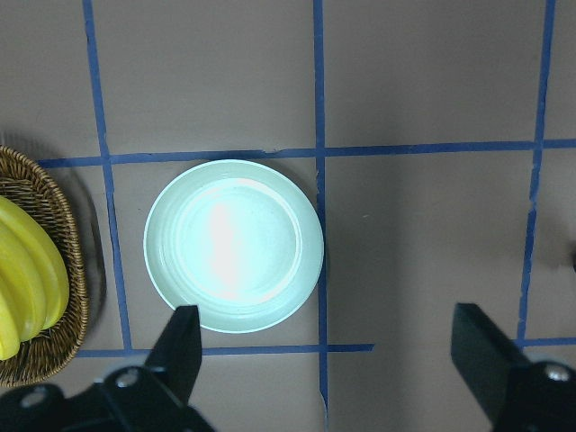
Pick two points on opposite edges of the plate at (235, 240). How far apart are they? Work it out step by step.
Physical span ~ 20.0 cm
Edge pixels: (157, 198), (311, 293)
Span in the image = sqrt((311 - 157)**2 + (293 - 198)**2) = 181 px
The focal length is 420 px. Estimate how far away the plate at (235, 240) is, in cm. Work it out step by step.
Depth = focal length * physical span / span in the image = 420 * 20.0 / 181 = 46.4 cm
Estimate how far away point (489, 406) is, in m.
0.118
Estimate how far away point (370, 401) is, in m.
0.531
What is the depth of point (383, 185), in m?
0.472
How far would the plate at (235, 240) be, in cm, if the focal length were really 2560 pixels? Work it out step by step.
Depth = focal length * physical span / span in the image = 2560 * 20.0 / 181 = 282.9 cm
